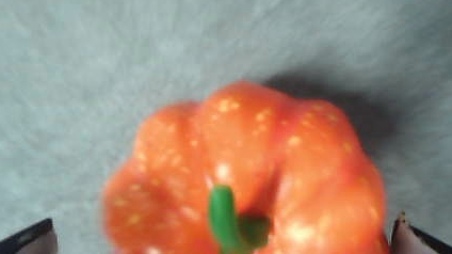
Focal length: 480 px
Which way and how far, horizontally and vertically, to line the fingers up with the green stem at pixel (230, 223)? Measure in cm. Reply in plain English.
For a straight-on approach to the green stem at pixel (230, 223), shift the end effector 0.1 cm right and 1.6 cm up.
